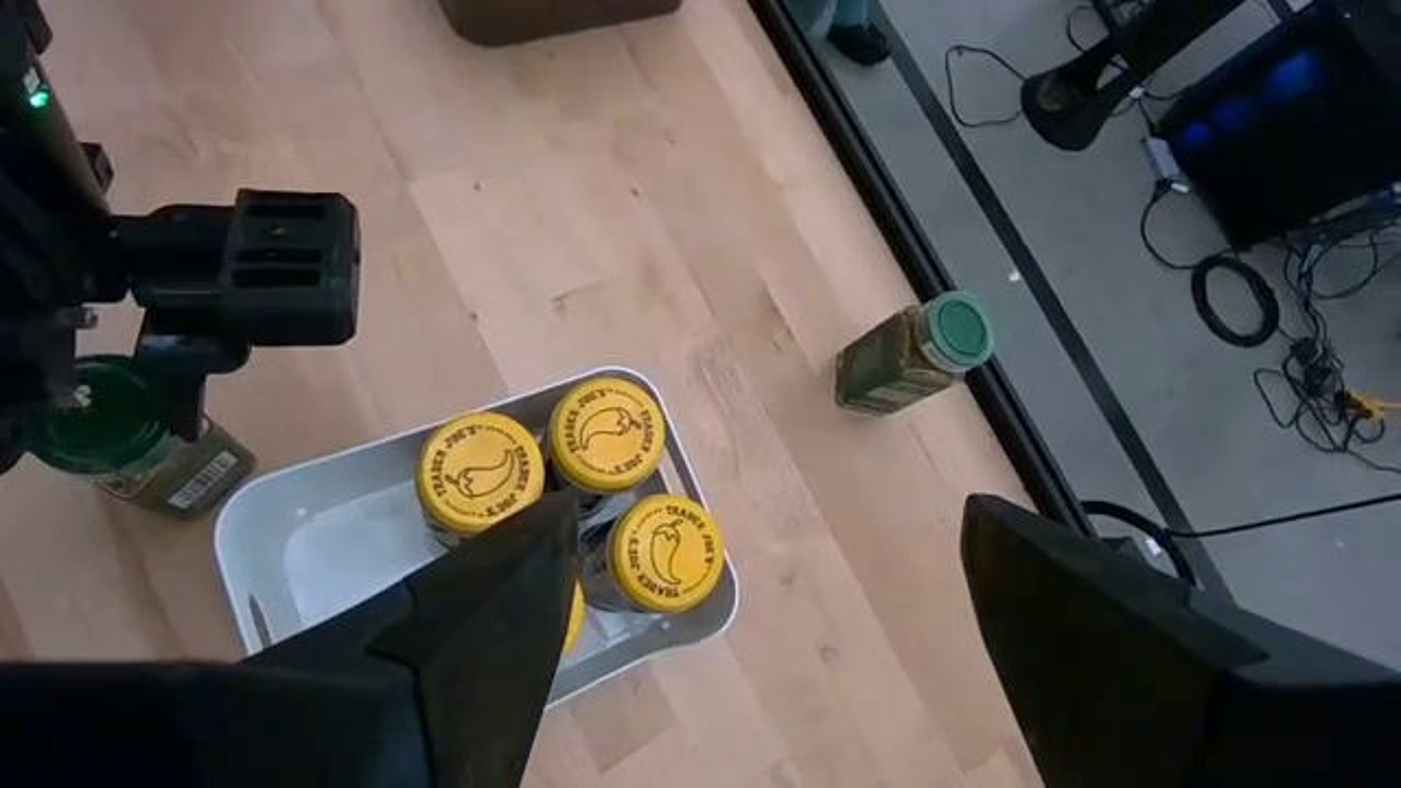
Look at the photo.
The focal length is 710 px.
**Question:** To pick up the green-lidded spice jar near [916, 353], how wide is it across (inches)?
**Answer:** Around 2.0 inches, I'd say.

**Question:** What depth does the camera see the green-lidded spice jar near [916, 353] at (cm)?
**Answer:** Its depth is about 40.3 centimeters.

